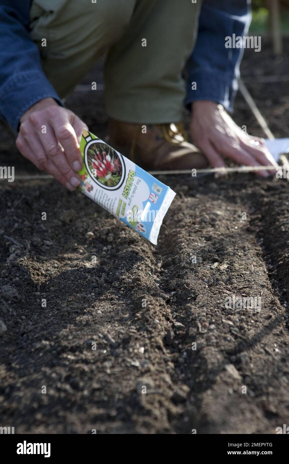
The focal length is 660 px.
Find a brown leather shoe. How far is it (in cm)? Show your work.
Position in the image: (155, 146)
Endpoints: (108, 132), (207, 160)
Size in the image = √((207 - 108)² + (160 - 132)²) = 103 px
True size ≈ 19.0 cm
Depth = focal length × true size / size in the image = 660 × 19.0 / 103 = 121.7 cm
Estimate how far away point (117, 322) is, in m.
0.866
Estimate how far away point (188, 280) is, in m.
0.930
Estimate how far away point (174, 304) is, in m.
0.902
